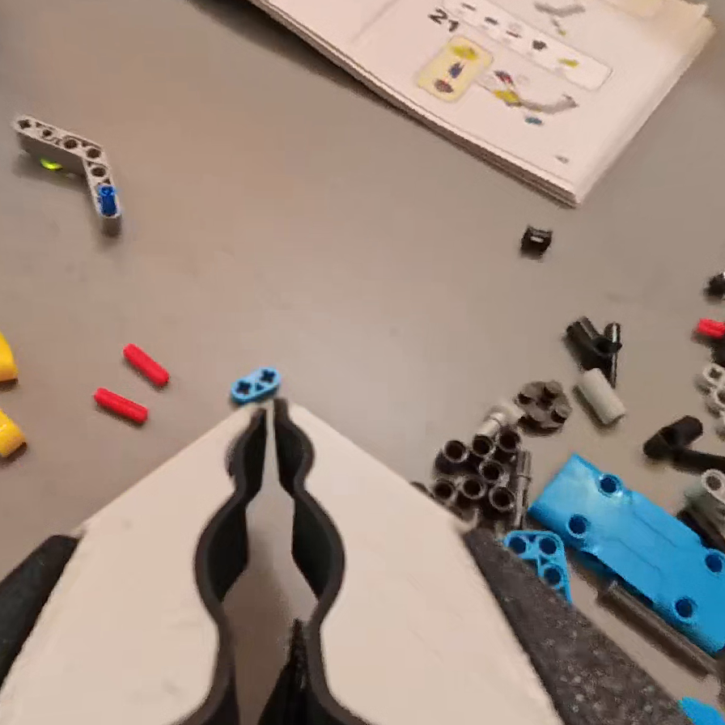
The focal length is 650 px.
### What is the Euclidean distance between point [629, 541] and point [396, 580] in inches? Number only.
4.5

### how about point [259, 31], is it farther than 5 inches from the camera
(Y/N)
Y

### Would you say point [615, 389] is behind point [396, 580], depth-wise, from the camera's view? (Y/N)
Y

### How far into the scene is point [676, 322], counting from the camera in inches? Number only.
9.1

